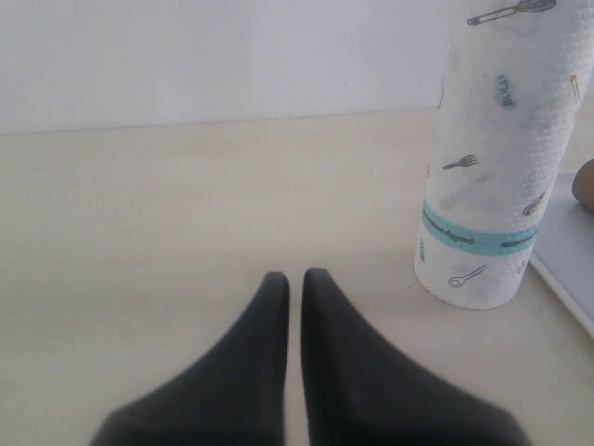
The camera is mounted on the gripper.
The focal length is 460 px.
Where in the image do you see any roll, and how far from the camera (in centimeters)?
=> (493, 157), 28.2 centimeters
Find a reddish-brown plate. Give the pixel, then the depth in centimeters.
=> not in this picture
